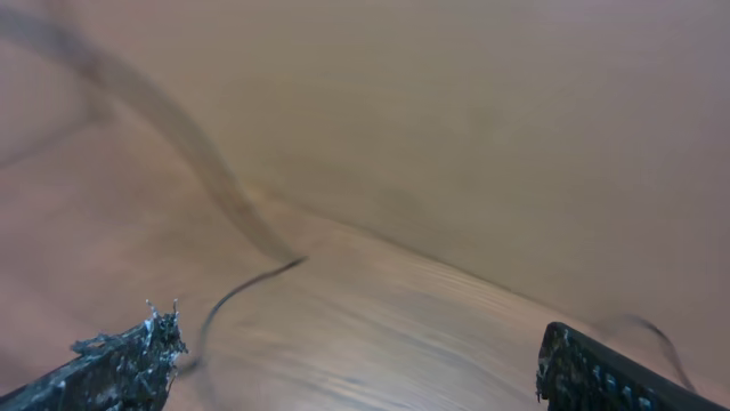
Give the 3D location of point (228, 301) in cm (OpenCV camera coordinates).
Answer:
(-21.3, 15.8, 59.0)

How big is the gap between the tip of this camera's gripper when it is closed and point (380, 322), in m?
0.511

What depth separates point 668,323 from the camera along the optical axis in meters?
0.550

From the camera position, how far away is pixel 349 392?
505 mm

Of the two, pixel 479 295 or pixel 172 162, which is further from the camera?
pixel 172 162

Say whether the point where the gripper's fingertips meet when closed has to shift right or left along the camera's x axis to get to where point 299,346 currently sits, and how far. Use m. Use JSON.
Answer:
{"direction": "left", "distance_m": 0.092}

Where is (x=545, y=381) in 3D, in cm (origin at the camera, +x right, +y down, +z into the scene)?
(4.7, 4.5, 9.3)

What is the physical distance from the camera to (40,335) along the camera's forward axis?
0.531 metres

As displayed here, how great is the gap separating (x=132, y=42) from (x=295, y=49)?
364 mm

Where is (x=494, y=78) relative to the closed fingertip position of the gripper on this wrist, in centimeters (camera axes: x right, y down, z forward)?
(16.1, -18.6, 35.2)

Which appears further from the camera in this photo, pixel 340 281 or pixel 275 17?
pixel 340 281

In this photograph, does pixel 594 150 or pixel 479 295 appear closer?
pixel 594 150

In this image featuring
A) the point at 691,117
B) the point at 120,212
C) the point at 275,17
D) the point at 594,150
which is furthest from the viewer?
the point at 120,212

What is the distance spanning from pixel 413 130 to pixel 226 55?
332mm

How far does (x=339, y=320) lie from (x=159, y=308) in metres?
0.281

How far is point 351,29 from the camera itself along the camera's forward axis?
48.5cm

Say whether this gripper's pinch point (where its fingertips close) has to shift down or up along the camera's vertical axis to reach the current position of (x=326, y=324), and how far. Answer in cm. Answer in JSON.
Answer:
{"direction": "down", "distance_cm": 15.4}

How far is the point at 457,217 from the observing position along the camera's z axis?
604 millimetres

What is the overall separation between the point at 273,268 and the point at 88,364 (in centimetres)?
59.0

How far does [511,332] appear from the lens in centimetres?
58.5

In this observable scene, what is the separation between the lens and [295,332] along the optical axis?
1.842 ft

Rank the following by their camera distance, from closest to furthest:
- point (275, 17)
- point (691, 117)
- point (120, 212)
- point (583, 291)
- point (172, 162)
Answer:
point (691, 117)
point (275, 17)
point (583, 291)
point (120, 212)
point (172, 162)

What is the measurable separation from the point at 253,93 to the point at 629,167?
55.7cm

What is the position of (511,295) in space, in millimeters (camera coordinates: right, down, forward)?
(258, 158, 636)

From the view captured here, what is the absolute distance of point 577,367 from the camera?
79mm

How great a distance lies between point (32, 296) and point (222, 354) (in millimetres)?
326

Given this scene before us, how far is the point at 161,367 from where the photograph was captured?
0.283 feet
